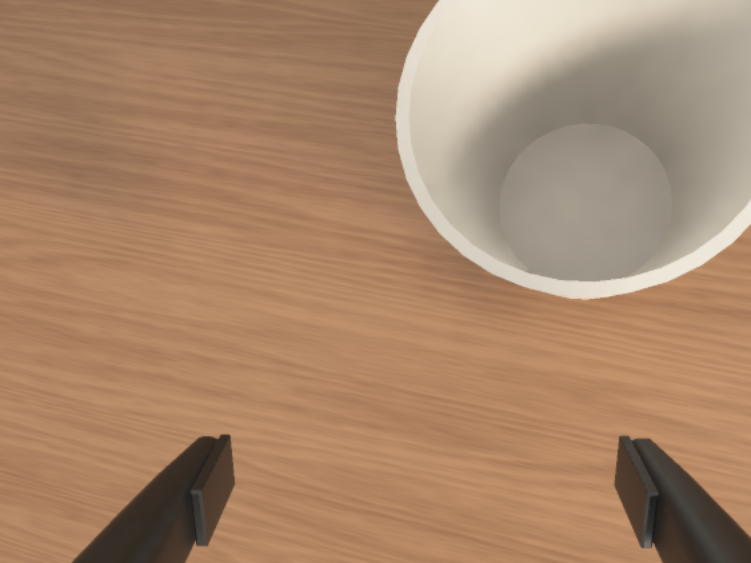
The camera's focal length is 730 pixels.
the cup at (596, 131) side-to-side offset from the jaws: right by 5 cm
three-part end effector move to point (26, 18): left by 16 cm, up by 10 cm and forward by 16 cm
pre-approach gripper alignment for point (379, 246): left by 2 cm and up by 3 cm
